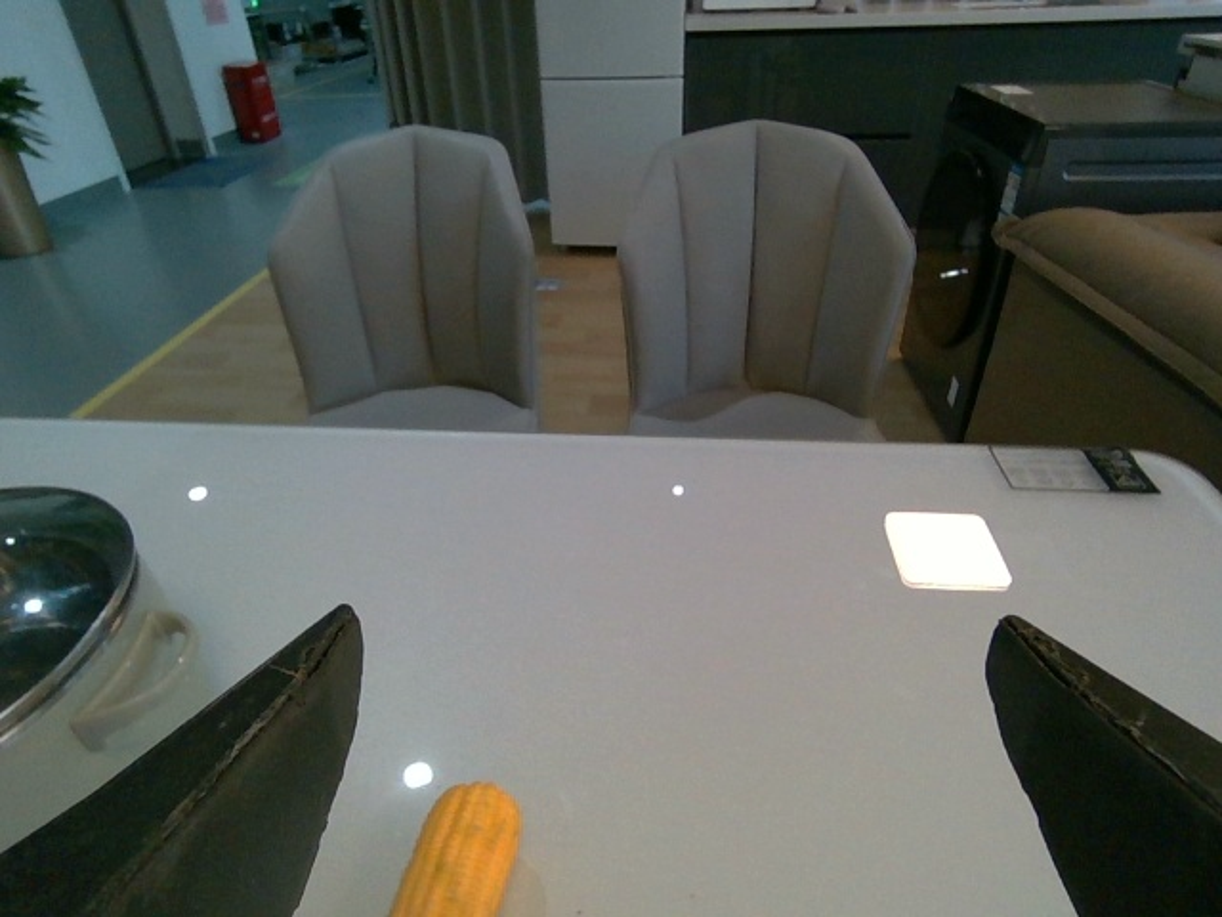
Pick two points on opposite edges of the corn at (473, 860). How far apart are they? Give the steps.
Real size ≈ 4.9 cm
Edge pixels: (417, 842), (510, 872)
Apparent size = √((510 − 417)² + (872 − 842)²) = 98 px
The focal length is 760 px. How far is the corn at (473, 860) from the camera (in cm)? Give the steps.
Depth = focal length × real size / apparent size = 760 × 4.9 / 98 = 38.0 cm
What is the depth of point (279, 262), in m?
1.119
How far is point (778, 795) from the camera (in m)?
0.455
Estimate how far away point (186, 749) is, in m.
0.072
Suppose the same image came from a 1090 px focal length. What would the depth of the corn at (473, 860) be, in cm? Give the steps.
Depth = focal length × real size / apparent size = 1090 × 4.9 / 98 = 54.5 cm
